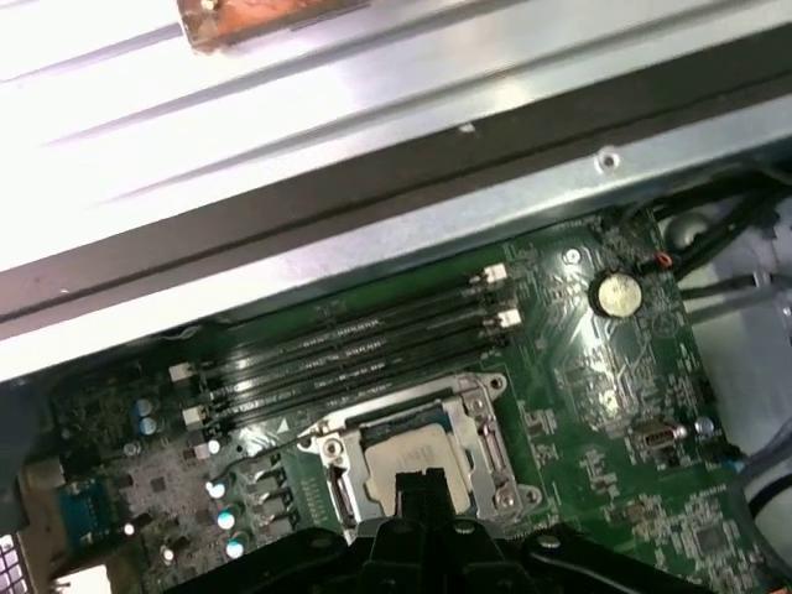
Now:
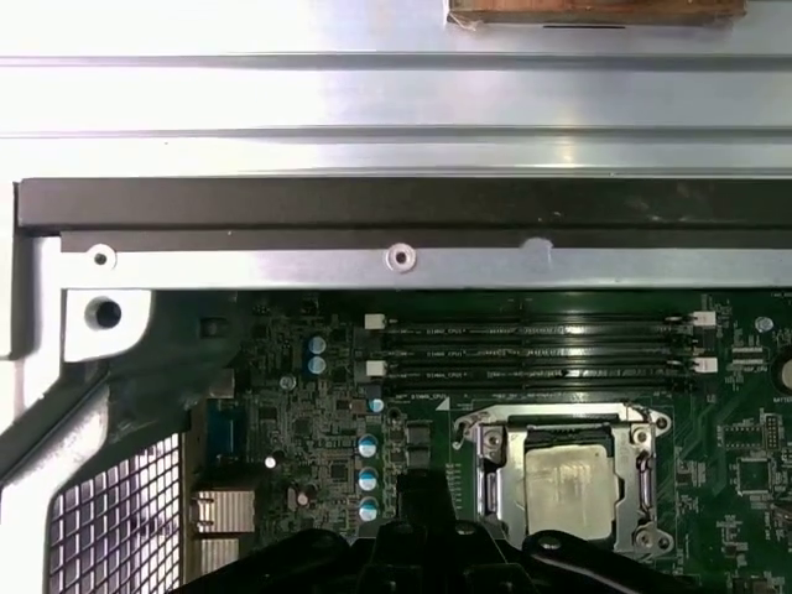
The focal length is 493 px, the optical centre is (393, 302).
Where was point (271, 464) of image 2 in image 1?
[131, 530]
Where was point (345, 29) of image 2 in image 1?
[106, 95]
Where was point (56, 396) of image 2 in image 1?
out of view
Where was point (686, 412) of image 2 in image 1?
[520, 365]
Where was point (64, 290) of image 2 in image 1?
out of view
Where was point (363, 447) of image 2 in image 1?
[212, 489]
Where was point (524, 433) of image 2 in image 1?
[357, 433]
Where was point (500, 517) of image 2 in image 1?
[361, 518]
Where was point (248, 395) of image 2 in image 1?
[100, 470]
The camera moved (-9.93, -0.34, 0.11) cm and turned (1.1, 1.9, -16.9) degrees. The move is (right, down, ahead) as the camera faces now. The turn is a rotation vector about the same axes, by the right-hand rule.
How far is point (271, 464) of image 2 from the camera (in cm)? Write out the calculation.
Match in image 1: (131, 530)
Lens distortion: small
With the camera's turn undone = (131, 530) rotated by (-1.1, -1.9, 16.9) degrees = (49, 455)
Disparity in x = 49 − 271 = -222 px
Pixels from centre = 49 − 393 = -344 px
Depth = (focal length × move right − pixels from centre × move ahead) / disparity = (493 × (-9.93) − (-344) × 0.11) / (-222) = (-4895.49 − (-37.84)) / (-222) = -4857.65 / (-222) = 21.9 cm
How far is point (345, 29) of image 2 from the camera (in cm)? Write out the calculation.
Match in image 1: (106, 95)
Lens distortion: small
With the camera's turn undone = (106, 95) rotated by (-1.1, -1.9, 16.9) degrees = (159, 25)
Disparity in x = 159 − 345 = -186 px
Pixels from centre = 159 − 393 = -234 px
Depth = (focal length × move right − pixels from centre × move ahead) / disparity = (493 × (-9.93) − (-234) × 0.11) / (-186) = (-4895.49 − (-25.74)) / (-186) = -4869.75 / (-186) = 26.2 cm
